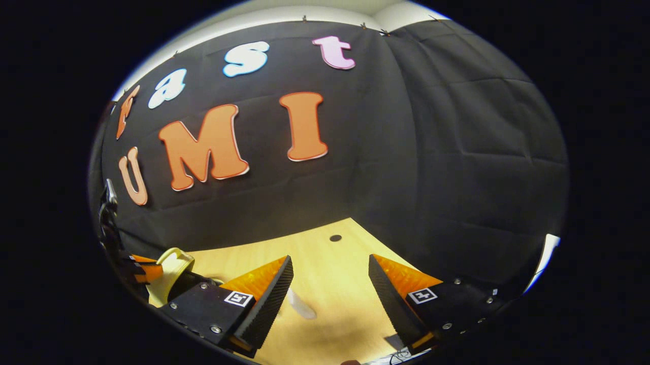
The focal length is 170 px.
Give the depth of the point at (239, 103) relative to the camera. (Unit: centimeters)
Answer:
Its depth is about 48.4 centimeters.
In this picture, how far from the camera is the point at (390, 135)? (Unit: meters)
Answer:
It's about 0.725 meters away.
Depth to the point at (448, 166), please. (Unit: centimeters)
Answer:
60.1 centimeters from the camera.
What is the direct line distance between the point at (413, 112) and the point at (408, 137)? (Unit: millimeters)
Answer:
I get 166 millimeters.
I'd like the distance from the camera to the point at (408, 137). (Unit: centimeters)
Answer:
About 71.3 centimeters.
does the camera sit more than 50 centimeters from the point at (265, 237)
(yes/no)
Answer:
Yes.
